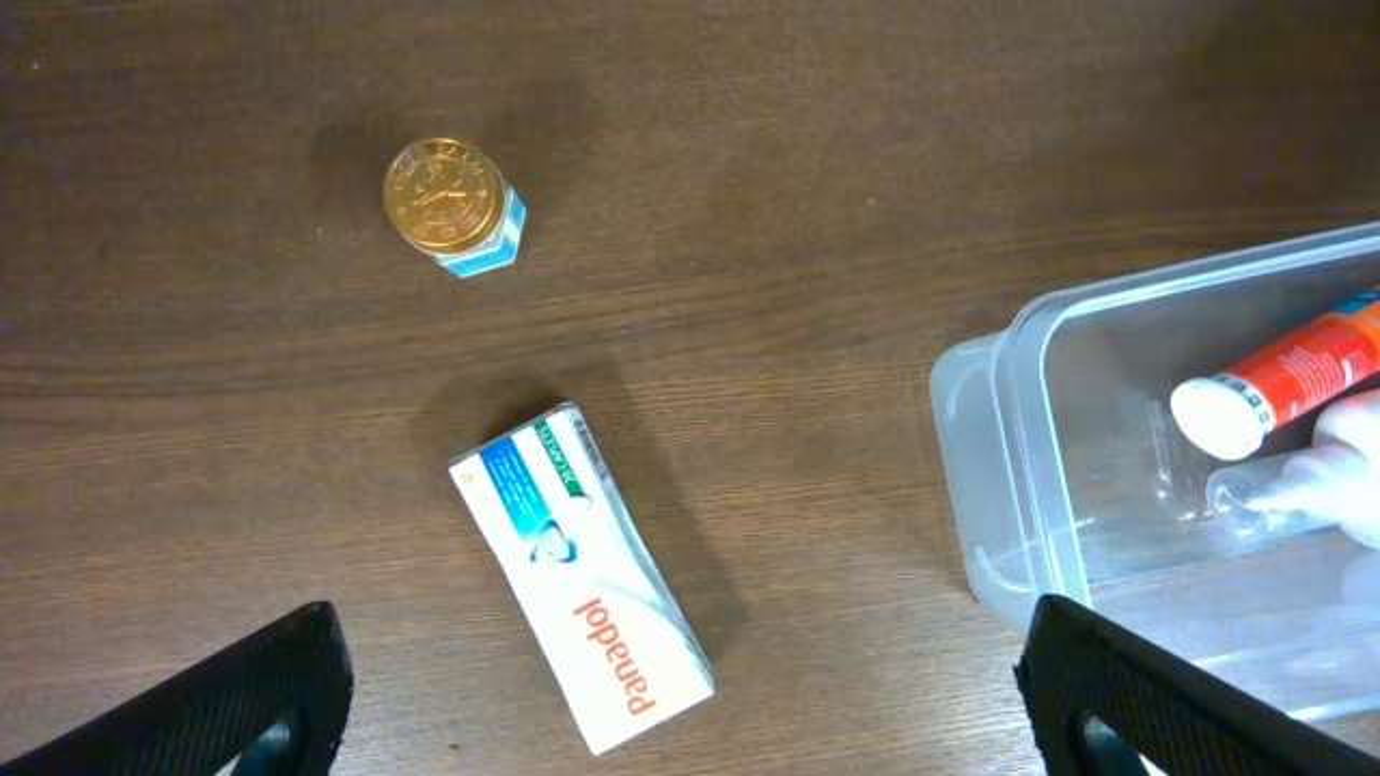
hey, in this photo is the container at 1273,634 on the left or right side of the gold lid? right
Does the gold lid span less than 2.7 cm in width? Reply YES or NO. NO.
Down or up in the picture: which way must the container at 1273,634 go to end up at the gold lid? up
